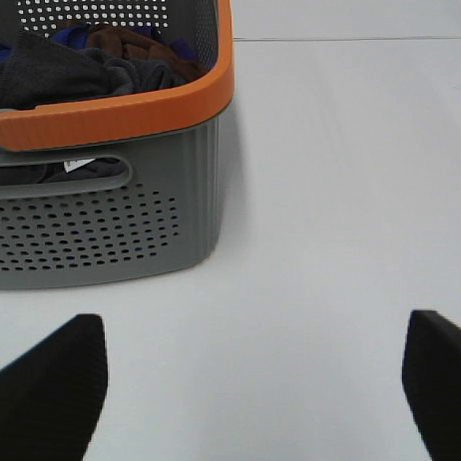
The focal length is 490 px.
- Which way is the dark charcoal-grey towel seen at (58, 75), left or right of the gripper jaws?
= left
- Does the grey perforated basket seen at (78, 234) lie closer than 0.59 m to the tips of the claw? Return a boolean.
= true
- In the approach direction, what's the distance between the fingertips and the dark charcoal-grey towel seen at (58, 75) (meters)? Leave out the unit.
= 0.321
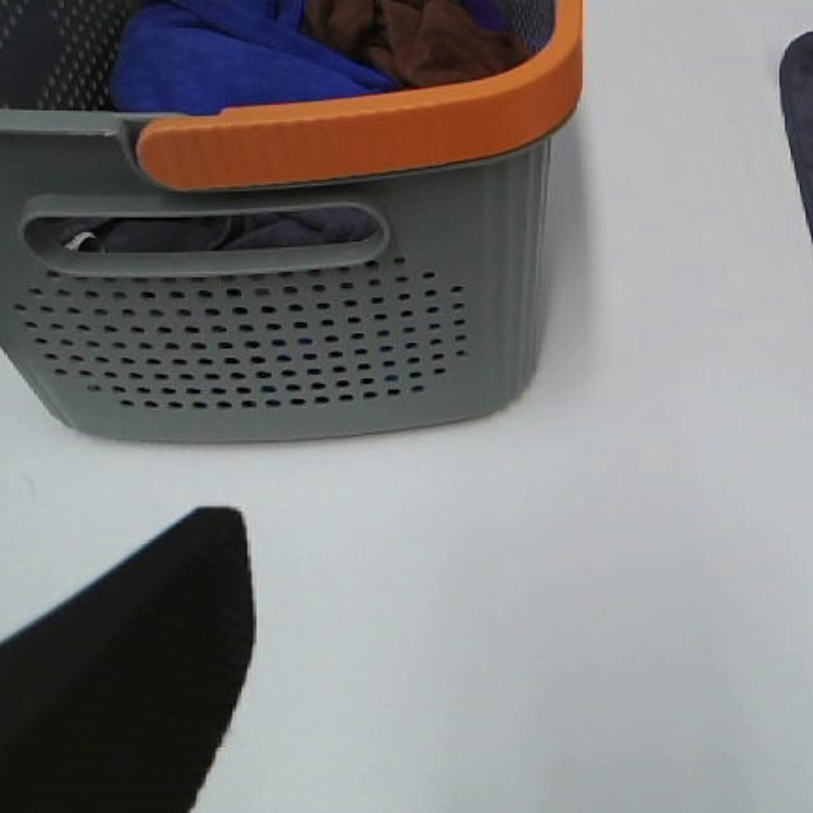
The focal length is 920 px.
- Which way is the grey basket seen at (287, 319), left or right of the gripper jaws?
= left
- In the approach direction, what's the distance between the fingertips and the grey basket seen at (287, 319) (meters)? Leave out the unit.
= 0.234
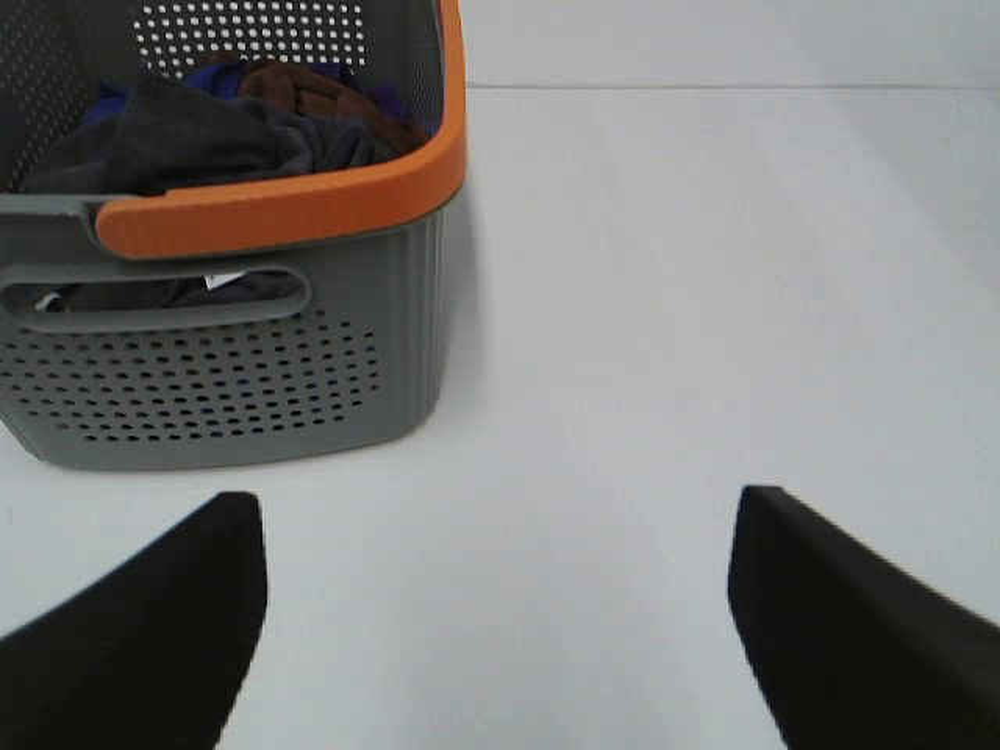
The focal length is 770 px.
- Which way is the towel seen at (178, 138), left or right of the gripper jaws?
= left
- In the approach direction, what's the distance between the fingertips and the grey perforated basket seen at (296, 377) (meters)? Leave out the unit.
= 0.245
